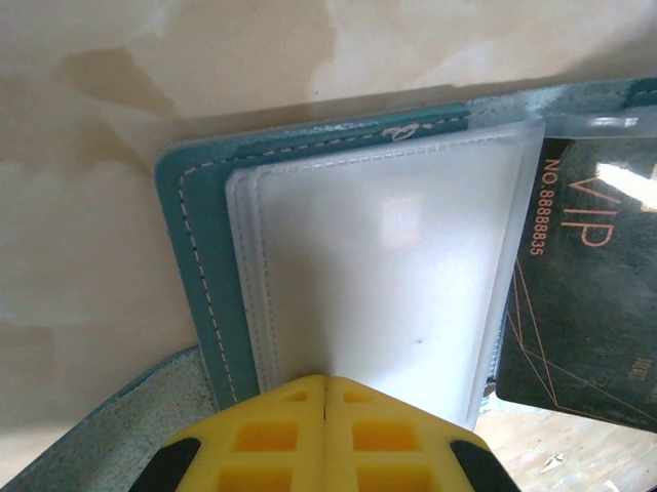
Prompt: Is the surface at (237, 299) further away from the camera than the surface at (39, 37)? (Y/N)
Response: Y

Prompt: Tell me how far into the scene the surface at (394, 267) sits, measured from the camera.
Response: 0.083 meters

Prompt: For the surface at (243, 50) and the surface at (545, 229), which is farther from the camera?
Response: The surface at (545, 229)

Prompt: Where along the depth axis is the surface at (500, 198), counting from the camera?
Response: 0.086 meters

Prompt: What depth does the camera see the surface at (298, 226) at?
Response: 0.072 meters

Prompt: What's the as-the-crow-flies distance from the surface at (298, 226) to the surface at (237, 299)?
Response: 0.018 meters

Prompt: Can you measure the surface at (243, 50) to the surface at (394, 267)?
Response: 0.049 meters

